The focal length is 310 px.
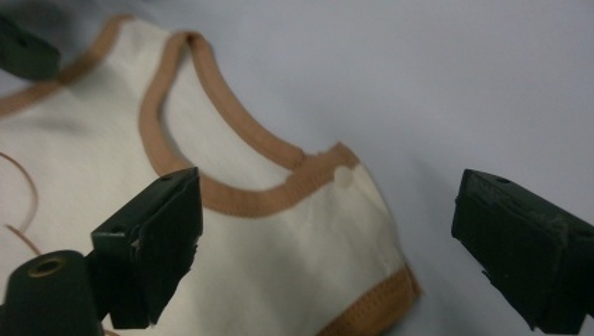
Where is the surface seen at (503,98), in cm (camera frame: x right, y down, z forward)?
(10.2, -3.4, 14.9)

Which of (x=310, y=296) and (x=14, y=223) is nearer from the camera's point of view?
(x=310, y=296)

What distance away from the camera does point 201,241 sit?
0.411 ft

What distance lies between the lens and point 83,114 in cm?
15.9

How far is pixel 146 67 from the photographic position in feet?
0.565

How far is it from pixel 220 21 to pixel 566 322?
0.662 feet

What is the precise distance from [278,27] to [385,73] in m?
0.071

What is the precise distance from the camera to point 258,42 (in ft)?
0.579

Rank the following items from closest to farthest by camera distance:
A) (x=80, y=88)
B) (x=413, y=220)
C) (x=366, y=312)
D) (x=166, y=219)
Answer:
(x=166, y=219) → (x=366, y=312) → (x=413, y=220) → (x=80, y=88)

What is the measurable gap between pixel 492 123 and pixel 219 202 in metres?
0.131

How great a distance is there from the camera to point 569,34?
0.166 m

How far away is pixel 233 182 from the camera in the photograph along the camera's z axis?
0.136 m

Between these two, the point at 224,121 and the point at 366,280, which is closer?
the point at 366,280

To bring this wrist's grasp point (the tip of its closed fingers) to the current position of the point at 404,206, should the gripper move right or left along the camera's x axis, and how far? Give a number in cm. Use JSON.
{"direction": "right", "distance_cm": 3.6}

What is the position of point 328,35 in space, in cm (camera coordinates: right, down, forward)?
(1.9, -7.7, 17.6)

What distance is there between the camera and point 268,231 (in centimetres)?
12.5

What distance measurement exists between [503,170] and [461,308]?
0.207 feet

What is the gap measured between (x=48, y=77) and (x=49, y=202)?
5.8cm

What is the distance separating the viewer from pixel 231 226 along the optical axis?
127 mm

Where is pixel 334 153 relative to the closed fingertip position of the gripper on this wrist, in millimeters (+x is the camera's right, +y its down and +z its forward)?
(7, -13, 20)

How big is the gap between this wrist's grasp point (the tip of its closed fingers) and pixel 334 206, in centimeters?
2.0

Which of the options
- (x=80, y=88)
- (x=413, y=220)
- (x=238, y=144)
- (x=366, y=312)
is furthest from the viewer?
(x=80, y=88)

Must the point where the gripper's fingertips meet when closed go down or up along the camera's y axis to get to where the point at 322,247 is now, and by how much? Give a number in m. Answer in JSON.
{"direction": "down", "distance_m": 0.025}

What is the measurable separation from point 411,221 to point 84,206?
0.142 metres

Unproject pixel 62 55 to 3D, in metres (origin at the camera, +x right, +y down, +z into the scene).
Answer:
(-0.141, -0.068, 0.181)

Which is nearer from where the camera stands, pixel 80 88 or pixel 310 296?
pixel 310 296

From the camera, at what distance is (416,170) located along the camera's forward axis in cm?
13.4
